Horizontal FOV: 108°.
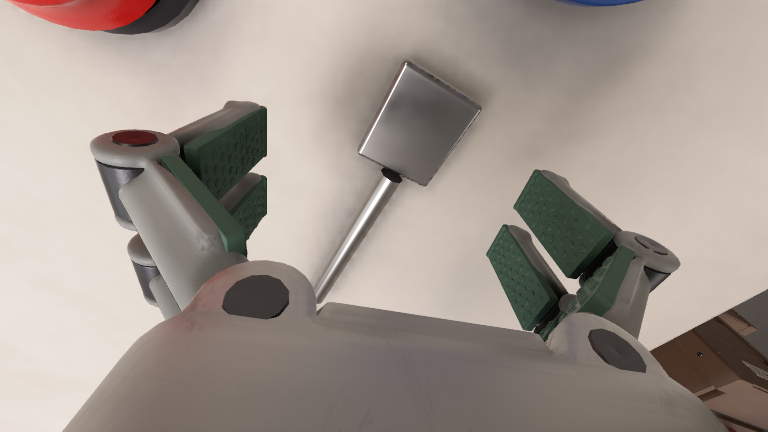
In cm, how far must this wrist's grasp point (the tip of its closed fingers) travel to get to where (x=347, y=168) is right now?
7.3

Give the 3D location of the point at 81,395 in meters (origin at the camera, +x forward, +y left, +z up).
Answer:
(0.378, 0.406, -0.241)

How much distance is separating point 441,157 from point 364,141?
0.048 m

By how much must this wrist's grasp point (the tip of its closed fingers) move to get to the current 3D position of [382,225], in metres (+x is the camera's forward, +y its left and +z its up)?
(0.090, 0.006, -0.018)

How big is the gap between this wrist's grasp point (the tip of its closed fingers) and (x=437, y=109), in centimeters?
6.1

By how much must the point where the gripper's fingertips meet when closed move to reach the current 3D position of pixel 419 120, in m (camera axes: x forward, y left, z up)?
(0.032, -0.016, 0.043)

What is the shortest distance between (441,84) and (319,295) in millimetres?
185

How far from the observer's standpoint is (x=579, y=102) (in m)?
0.168

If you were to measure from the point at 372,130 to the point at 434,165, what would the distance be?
0.145 feet

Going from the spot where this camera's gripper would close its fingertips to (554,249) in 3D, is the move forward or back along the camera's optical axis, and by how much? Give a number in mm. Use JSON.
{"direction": "back", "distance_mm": 27}

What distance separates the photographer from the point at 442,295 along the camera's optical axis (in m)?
0.264

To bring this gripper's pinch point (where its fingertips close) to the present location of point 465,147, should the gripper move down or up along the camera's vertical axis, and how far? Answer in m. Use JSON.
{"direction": "up", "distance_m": 0.034}

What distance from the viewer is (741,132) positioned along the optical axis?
17.8 centimetres

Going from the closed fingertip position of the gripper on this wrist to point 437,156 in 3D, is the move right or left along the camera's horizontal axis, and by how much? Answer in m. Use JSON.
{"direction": "right", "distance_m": 0.028}

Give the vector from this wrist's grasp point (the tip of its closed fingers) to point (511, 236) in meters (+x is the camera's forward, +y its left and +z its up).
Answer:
(0.001, -0.054, -0.021)

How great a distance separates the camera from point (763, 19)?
0.145 metres

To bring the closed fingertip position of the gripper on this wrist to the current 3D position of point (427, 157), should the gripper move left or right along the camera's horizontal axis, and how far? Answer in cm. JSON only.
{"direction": "right", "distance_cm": 2.2}

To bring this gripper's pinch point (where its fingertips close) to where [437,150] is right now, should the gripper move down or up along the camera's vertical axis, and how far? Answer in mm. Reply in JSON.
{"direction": "up", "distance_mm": 29}

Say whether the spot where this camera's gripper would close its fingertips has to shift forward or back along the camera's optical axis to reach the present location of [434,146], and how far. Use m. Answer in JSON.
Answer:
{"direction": "forward", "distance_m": 0.041}

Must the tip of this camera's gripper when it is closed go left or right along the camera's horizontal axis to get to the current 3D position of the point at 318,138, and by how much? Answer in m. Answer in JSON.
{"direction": "left", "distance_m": 0.047}
